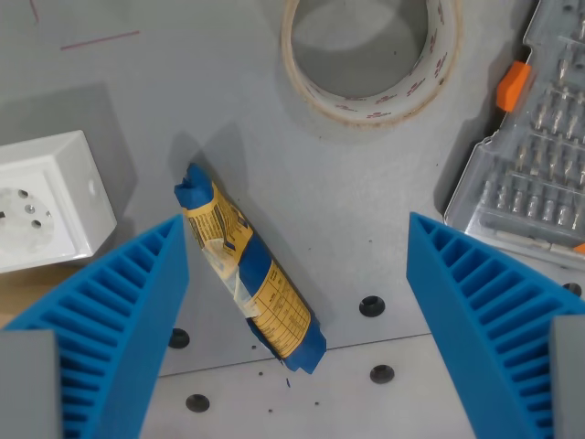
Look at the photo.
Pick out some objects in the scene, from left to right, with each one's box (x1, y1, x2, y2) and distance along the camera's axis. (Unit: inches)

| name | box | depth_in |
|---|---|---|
| white power socket | [0, 131, 116, 273] | 11.6 |
| tape roll | [281, 0, 462, 128] | 11.4 |
| screwdriver bit set | [445, 0, 585, 270] | 12.9 |

